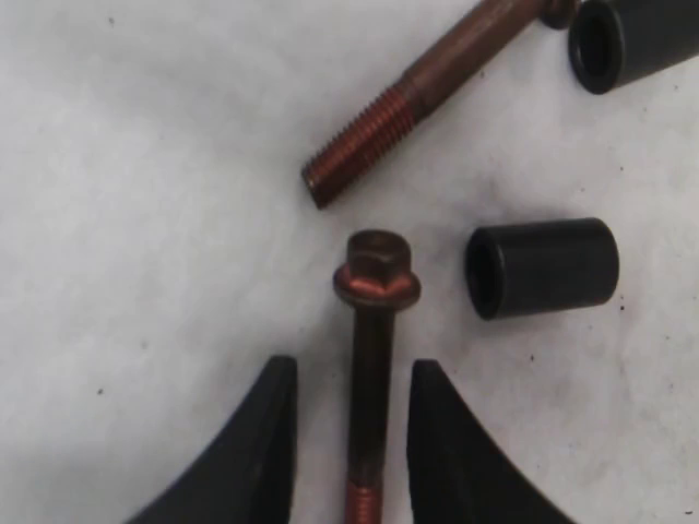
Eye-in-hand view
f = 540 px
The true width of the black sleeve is 0.7 inches.
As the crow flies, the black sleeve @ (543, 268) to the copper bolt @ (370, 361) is 1.6 inches.
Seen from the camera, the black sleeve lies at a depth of 4.3 inches.
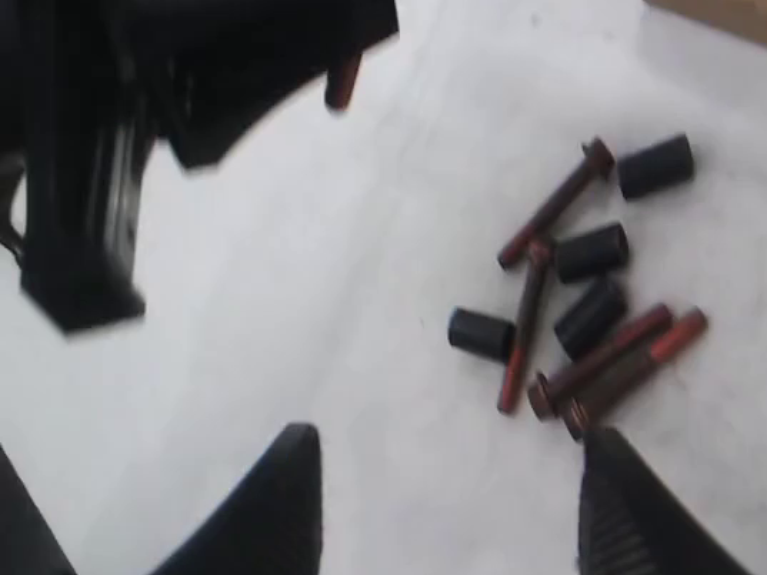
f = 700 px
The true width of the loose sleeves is 0.8 inches.
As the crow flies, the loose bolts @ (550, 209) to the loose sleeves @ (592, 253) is 1.3 inches.
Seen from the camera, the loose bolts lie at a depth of 13.5 inches.
